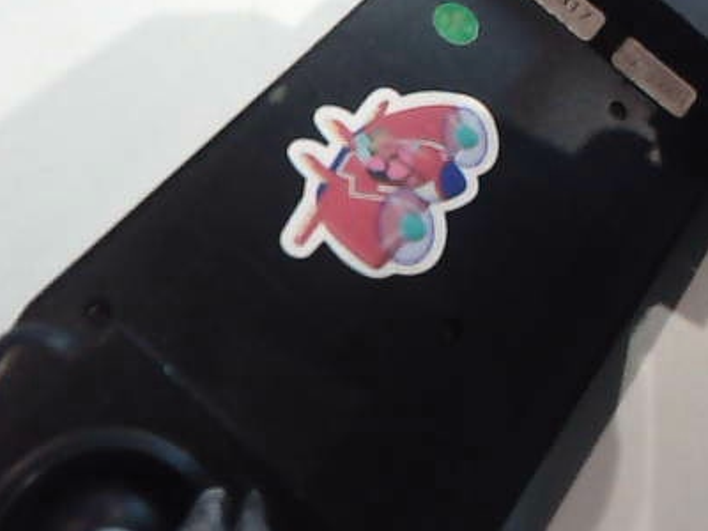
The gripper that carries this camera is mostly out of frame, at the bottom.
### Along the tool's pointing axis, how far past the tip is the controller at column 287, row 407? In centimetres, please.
2.9

